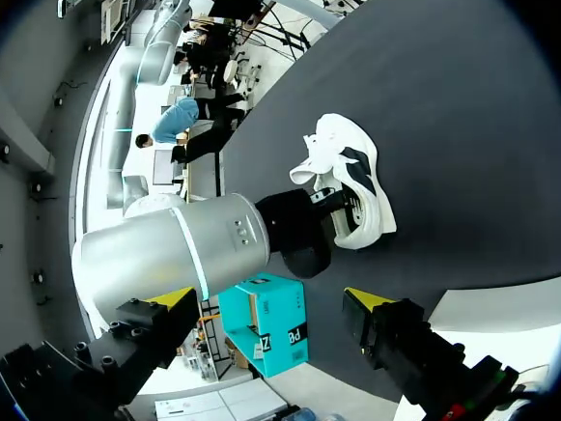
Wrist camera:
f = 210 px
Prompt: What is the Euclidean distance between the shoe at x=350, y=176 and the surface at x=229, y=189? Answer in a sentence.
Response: The distance of the shoe at x=350, y=176 from the surface at x=229, y=189 is about 2.7 ft.

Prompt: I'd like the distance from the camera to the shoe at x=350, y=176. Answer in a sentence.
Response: From the lens, the shoe at x=350, y=176 is about 1.0 ft away.

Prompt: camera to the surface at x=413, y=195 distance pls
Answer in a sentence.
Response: The estimated depth of the surface at x=413, y=195 from the camera is 1.0 ft.

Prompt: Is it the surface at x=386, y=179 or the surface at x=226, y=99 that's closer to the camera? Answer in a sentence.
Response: Between the surface at x=386, y=179 and the surface at x=226, y=99, the lens is nearest to the surface at x=386, y=179.

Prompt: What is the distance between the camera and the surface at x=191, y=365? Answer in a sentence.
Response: The surface at x=191, y=365 has a depth from the camera of 8.2 ft.

